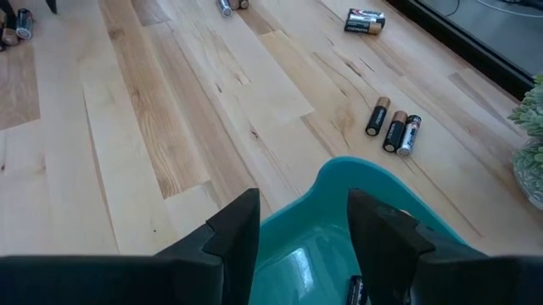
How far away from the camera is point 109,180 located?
9.62 inches

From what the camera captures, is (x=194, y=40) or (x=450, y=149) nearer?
(x=450, y=149)

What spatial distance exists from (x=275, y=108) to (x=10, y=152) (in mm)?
258

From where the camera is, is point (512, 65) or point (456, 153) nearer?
point (456, 153)

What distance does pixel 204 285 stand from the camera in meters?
0.050

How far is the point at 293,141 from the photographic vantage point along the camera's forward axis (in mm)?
275

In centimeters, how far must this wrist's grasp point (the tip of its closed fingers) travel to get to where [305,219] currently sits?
10.7

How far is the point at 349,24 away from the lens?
377mm

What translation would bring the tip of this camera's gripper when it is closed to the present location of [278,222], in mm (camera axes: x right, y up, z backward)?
(-9, -29, -81)

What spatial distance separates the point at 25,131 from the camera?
270 millimetres

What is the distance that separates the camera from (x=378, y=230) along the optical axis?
77mm

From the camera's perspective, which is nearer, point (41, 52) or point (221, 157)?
point (221, 157)

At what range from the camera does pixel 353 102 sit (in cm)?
30.7

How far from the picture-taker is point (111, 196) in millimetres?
236

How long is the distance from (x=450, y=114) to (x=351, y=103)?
0.109 metres

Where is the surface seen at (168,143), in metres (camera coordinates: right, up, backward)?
(-0.106, 0.011, -0.269)

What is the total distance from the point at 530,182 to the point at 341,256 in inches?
6.25

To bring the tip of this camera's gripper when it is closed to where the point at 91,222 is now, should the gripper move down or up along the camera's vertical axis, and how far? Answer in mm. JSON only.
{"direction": "down", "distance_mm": 37}

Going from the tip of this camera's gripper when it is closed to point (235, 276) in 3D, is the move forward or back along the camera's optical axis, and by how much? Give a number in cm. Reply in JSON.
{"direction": "back", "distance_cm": 3.8}

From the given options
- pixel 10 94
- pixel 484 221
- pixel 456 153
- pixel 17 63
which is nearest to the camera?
pixel 484 221

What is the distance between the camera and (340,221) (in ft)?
0.720

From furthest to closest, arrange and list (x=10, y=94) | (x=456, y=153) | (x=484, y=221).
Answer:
(x=10, y=94) > (x=456, y=153) > (x=484, y=221)

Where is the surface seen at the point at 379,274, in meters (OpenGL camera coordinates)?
(0.029, -0.034, -0.077)

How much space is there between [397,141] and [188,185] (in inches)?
7.92

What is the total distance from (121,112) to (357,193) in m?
0.278

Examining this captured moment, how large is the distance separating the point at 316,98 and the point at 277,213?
16.8 cm

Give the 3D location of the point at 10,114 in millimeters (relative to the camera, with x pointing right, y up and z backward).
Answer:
(-276, 41, -282)
